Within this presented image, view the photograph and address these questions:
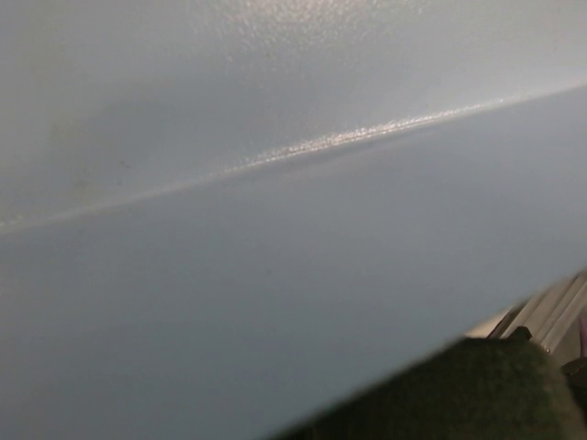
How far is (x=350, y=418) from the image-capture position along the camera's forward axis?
0.099 ft

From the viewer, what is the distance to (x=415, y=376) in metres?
0.033

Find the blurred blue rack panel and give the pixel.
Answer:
(276, 276)

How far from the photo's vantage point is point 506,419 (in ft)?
0.101

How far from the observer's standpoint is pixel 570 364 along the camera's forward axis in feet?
1.417

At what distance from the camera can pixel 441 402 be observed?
0.102 ft

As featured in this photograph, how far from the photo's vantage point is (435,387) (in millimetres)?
32

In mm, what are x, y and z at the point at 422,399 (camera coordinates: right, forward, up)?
(11, 31, -15)

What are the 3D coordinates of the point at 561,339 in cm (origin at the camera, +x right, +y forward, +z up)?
(43.7, 58.6, -19.0)

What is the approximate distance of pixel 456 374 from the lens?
0.033m

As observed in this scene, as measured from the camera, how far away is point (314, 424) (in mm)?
30
